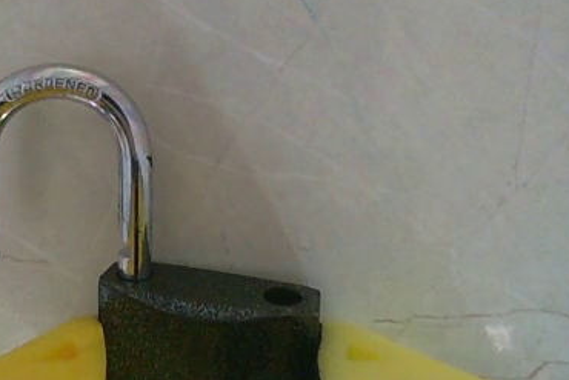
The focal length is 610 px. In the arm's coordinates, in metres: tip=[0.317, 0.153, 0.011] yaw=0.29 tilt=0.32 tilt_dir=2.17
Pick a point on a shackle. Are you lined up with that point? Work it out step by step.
Shackle: pixel (45, 80)
Going straight down, the gripper lands at: (210, 356)
Offset right in the picture ≈ -0.022 m
Offset up in the picture ≈ 0.043 m
Picture right, in the arm's axes = (cos(yaw), sin(yaw)) = (cos(0.29), sin(0.29)) = (0.958, 0.286)
Picture up, in the arm's axes = (-sin(yaw), cos(yaw)) = (-0.286, 0.958)
Move = offset right × picture right + offset up × picture up = -0.022 × (0.958, 0.286) + 0.043 × (-0.286, 0.958) = (-0.033, 0.035) m
Target = tip + move = (0.317, 0.153) + (-0.033, 0.035) = (0.284, 0.188) m
Distance to move = √((-0.033)² + 0.035²) = 0.048 m
Lined up (within 0.02 m)? 0.048 ≥ 0.02, so no
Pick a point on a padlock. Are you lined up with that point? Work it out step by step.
Padlock: pixel (212, 379)
Going straight down, the gripper lands at: (210, 356)
Offset right in the picture ≈ 0.002 m
Offset up in the picture ≈ 0.003 m
Picture right, in the arm's axes = (cos(yaw), sin(yaw)) = (cos(0.29), sin(0.29)) = (0.958, 0.286)
Picture up, in the arm's axes = (-sin(yaw), cos(yaw)) = (-0.286, 0.958)
Move = offset right × picture right + offset up × picture up = 0.002 × (0.958, 0.286) + 0.003 × (-0.286, 0.958) = (0.001, 0.003) m
Target = tip + move = (0.317, 0.153) + (0.001, 0.003) = (0.318, 0.156) m
Distance to move = √(0.001² + 0.003²) = 0.003 m
Lined up (within 0.02 m)? 0.003 < 0.02, so yes
